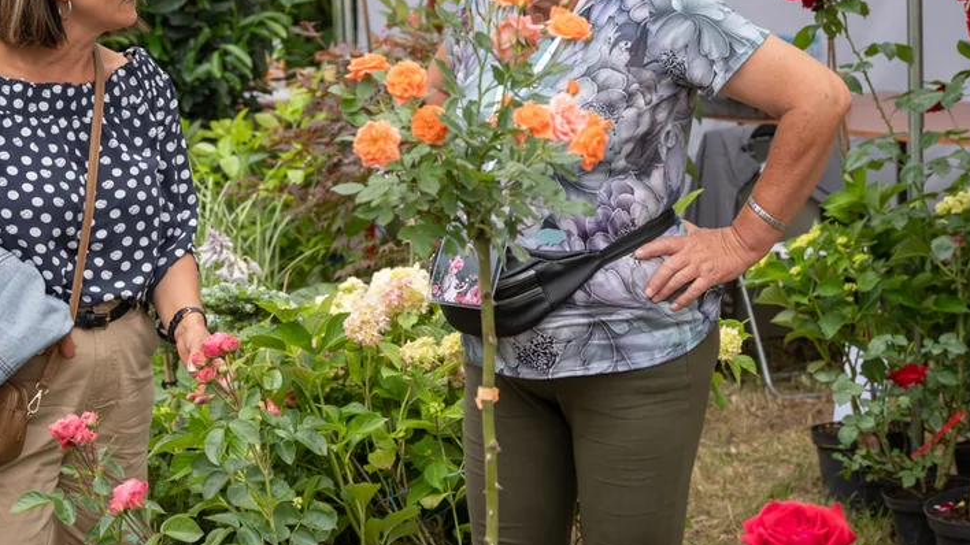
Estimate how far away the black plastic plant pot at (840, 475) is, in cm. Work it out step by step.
Opposite edges: (813, 424), (865, 507)
Real size ≈ 24.9 cm
Apparent size = √((865 - 813)² + (507 - 424)²) = 98 px
Focal length ≈ 1440 px
Depth = focal length × real size / apparent size = 1440 × 24.9 / 98 = 365.9 cm
